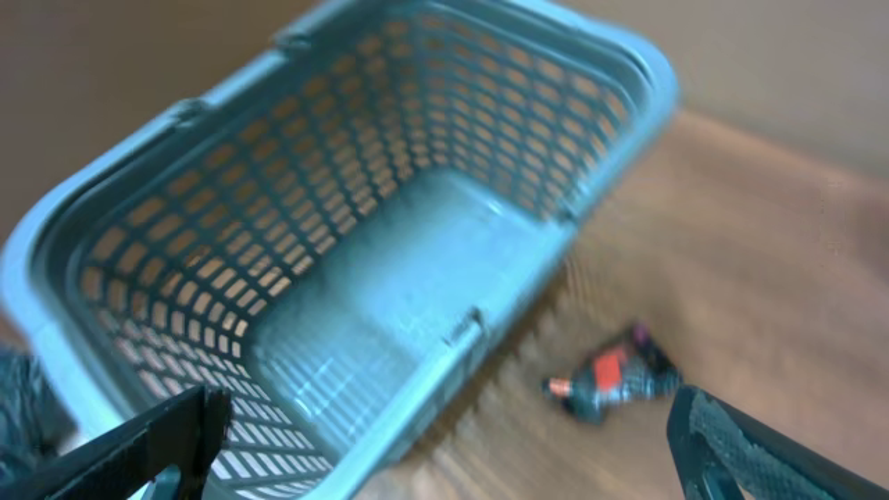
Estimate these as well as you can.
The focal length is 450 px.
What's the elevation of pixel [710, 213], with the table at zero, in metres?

0.000 m.

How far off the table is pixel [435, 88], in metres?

0.160 m.

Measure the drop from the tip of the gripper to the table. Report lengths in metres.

0.407 m.

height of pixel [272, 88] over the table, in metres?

0.254 m.

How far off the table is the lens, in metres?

0.505 m.

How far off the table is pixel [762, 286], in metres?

0.000 m.

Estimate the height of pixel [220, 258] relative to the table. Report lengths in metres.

0.141 m.

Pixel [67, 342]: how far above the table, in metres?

0.271 m.

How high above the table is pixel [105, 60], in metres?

0.242 m.

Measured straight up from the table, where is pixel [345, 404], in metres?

0.024 m.

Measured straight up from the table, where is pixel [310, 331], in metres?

0.027 m.

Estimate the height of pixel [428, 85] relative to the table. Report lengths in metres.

0.164 m.

